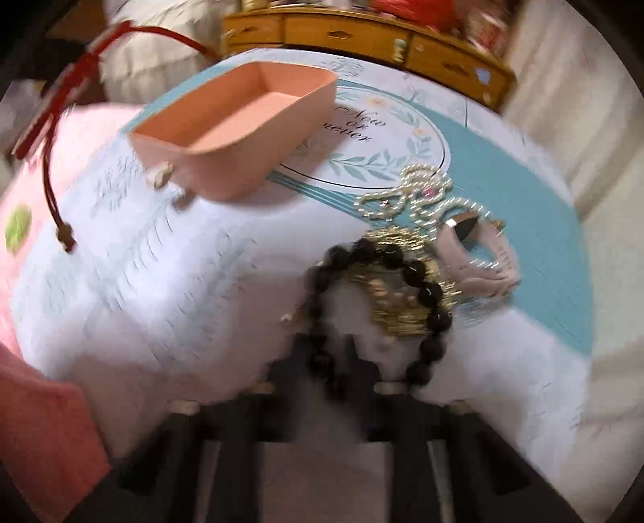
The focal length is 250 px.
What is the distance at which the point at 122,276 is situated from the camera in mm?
138

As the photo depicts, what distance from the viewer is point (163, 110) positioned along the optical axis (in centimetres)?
15.4

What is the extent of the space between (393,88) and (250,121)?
213mm

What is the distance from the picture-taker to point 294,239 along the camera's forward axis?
0.509 ft

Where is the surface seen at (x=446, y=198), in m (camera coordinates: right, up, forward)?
(0.104, 0.066, 0.180)

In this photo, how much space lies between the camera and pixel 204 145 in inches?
7.55

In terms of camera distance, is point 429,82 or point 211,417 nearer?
point 211,417

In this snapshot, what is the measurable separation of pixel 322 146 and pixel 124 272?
19.3 cm

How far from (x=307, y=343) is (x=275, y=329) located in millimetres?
29

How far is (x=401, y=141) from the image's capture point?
206 mm

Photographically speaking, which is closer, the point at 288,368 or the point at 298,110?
the point at 288,368

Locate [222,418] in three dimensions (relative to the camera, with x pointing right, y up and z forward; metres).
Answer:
(-0.033, -0.046, 0.065)

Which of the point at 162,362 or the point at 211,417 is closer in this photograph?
the point at 211,417

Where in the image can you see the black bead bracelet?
(427, 290)

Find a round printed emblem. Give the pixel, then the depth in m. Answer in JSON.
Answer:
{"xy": [387, 149], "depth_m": 0.199}

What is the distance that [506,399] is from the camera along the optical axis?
0.118 meters

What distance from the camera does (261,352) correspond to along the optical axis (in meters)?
0.127

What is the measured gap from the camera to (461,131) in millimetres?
232

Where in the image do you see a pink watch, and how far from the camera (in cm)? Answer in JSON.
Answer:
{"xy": [487, 258], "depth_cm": 15.9}

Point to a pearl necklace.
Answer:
(407, 197)

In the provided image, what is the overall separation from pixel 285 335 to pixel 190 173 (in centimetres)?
12.8
